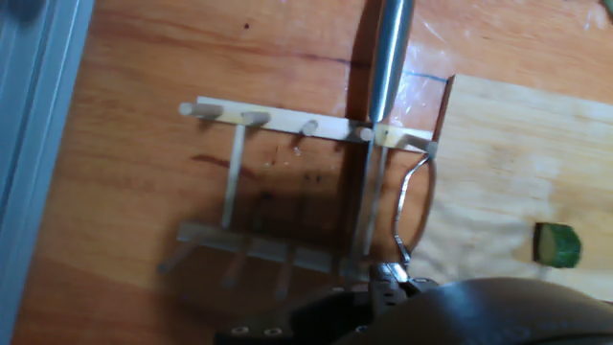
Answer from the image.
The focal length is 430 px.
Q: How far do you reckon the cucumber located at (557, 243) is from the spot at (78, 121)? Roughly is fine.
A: 44 cm
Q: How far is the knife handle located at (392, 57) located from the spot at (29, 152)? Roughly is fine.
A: 35 cm
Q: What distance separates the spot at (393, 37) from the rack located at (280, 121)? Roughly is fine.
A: 13 cm
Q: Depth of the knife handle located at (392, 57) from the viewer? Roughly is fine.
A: 30 cm
